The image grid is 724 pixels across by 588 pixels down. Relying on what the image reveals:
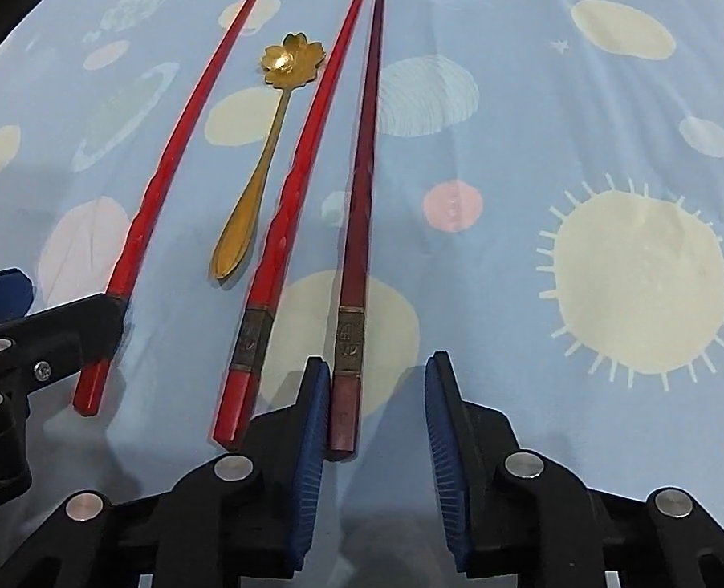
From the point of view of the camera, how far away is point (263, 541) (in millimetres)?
68

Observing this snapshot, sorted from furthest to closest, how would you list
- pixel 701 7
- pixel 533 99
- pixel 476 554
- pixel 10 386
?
pixel 701 7 > pixel 533 99 > pixel 10 386 > pixel 476 554

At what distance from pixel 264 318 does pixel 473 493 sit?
8.1 cm

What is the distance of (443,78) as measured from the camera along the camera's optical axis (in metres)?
0.18

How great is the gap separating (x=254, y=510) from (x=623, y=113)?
0.584 feet

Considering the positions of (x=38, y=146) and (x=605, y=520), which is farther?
(x=38, y=146)

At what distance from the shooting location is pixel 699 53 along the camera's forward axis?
0.17 m

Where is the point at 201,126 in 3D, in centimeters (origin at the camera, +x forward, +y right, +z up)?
(18.8, -6.6, 6.7)

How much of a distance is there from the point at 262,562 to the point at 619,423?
0.307ft

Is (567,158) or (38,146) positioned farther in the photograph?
(38,146)

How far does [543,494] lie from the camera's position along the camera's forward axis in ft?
0.23

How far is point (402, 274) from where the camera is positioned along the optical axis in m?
0.14

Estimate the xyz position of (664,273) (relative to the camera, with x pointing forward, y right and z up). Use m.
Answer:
(0.130, 0.091, 0.004)

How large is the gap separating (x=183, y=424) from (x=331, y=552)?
0.05 m

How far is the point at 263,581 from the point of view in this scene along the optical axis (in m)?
0.11

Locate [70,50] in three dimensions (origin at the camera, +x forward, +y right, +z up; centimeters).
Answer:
(24.9, -18.9, 15.0)

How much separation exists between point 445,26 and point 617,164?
0.341 feet

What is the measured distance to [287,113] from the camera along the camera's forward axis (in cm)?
18.4

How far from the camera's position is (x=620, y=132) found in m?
0.16

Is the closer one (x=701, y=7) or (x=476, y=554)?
(x=476, y=554)

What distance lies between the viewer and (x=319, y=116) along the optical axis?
0.580 feet

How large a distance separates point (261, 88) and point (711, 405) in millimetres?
201

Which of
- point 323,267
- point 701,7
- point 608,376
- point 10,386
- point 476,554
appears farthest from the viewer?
point 701,7
